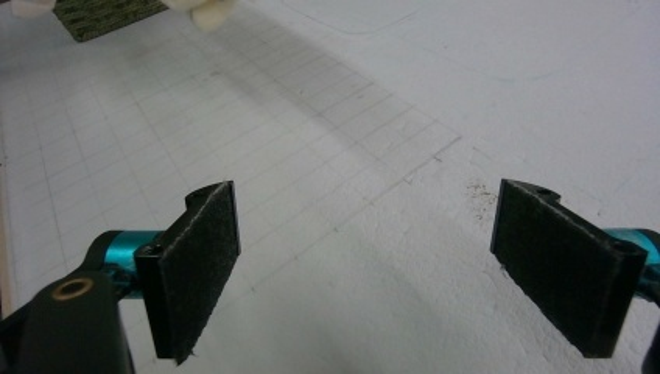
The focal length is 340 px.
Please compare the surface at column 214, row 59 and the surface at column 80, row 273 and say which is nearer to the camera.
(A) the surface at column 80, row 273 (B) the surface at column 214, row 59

(A) the surface at column 80, row 273

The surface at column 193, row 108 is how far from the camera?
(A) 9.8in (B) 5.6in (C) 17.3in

(A) 9.8in

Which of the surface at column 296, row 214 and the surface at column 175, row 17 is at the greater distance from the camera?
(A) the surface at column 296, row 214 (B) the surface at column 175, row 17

(B) the surface at column 175, row 17

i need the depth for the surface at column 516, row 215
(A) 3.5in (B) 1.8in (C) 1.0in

(A) 3.5in

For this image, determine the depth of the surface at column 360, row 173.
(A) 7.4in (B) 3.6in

(A) 7.4in

